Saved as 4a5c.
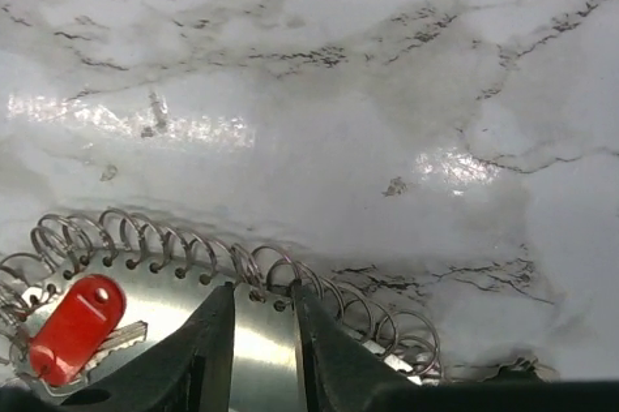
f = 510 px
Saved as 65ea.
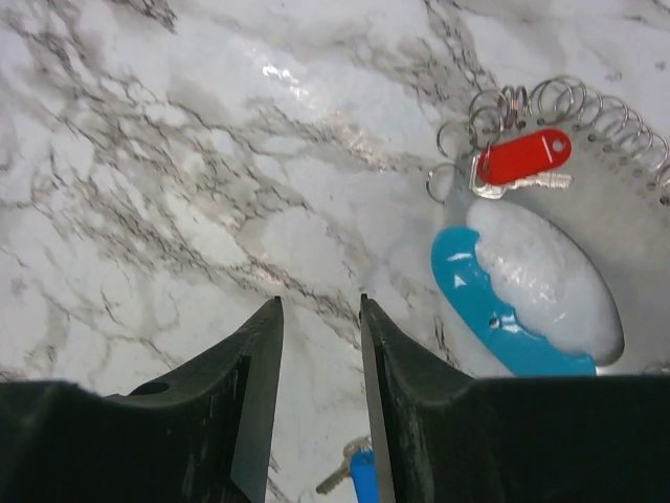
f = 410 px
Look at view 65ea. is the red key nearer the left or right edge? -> right
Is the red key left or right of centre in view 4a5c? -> left
